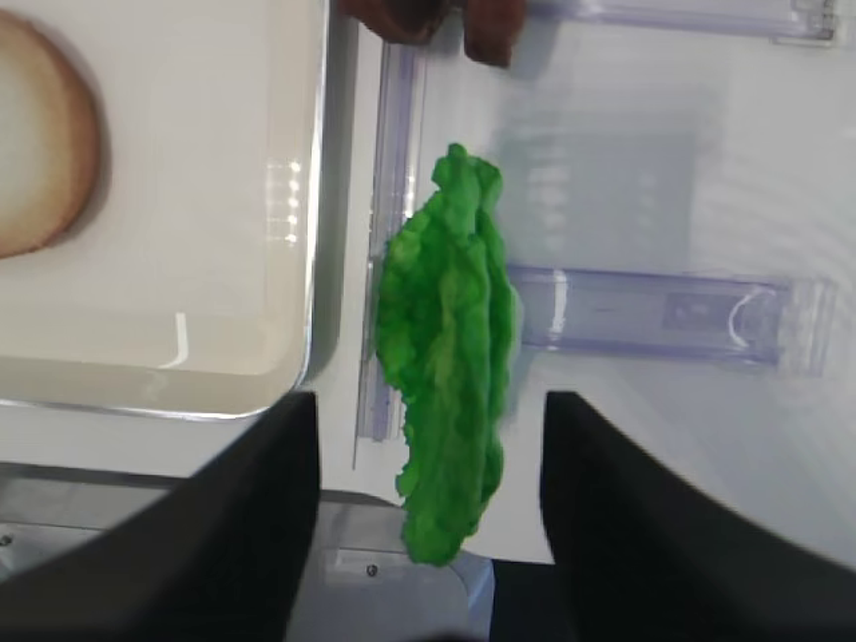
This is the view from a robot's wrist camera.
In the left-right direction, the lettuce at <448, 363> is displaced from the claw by 0.2 in right.
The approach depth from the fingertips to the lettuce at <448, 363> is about 1.8 in.
